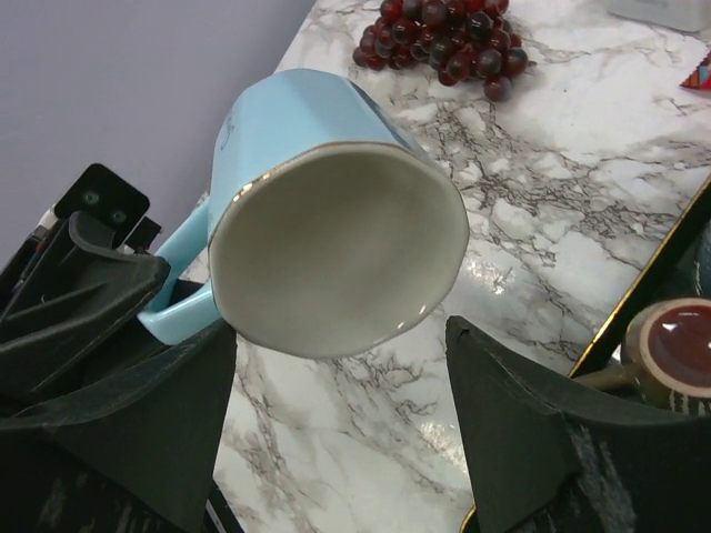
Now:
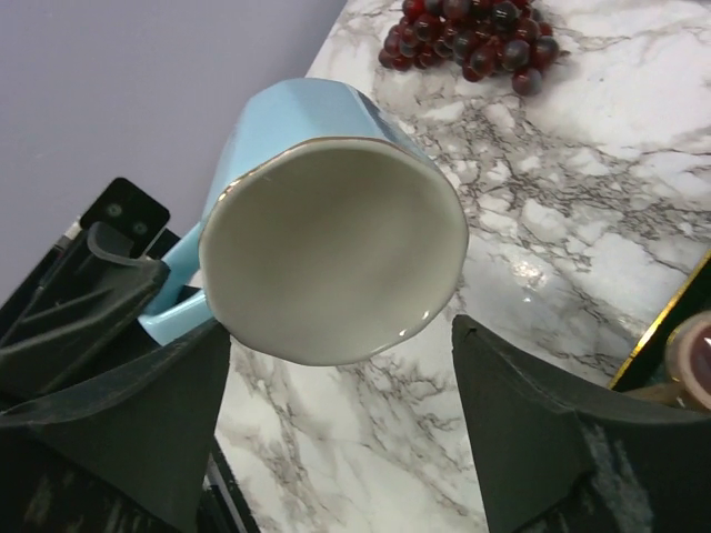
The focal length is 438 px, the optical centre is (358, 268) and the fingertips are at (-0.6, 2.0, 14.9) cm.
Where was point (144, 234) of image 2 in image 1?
[123, 223]
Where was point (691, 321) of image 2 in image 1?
[649, 310]
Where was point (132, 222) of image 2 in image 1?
[110, 210]
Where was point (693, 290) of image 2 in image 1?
[645, 283]
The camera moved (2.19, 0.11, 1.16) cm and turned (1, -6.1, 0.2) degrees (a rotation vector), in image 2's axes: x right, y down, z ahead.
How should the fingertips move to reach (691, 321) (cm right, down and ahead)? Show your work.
Match in image 1: (649, 310)
Lens distortion: small
Corrected for the turn = (649, 310) rotated by (-1, 6.1, -0.2) degrees = (722, 320)
Parallax in x = 722 − 691 = 31 px
Pixels from centre = 722 − 358 = 364 px
Depth = (focal length × move right − pixels from centre × move ahead) / parallax = (438 × 2.19 − 364 × 1.16) / 31 = (959.22 − 422.24) / 31 = 536.98 / 31 = 17.3 cm
Right of the camera ≈ 13.4 cm
Down from the camera ≈ 2.1 cm
Offset = (right, down, depth) − fingertips = (13.4, 2.1, 17.3) − (-0.6, 2.0, 14.9) = (14.0, 0.1, 2.4) cm
Between the fingers? no
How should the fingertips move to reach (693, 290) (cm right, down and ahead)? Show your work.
Match in image 1: (645, 283)
Lens distortion: small
Corrected for the turn = (645, 283) rotated by (-1, 6.1, -0.2) degrees = (717, 291)
Parallax in x = 717 − 693 = 24 px
Pixels from centre = 717 − 358 = 359 px
Depth = (focal length × move right − pixels from centre × move ahead) / parallax = (438 × 2.19 − 359 × 1.16) / 24 = (959.22 − 416.44) / 24 = 542.78 / 24 = 22.6 cm
Right of the camera ≈ 17.6 cm
Down from the camera ≈ 1.1 cm
Offset = (right, down, depth) − fingertips = (17.6, 1.1, 22.6) − (-0.6, 2.0, 14.9) = (18.2, -0.9, 7.7) cm
Between the fingers? no
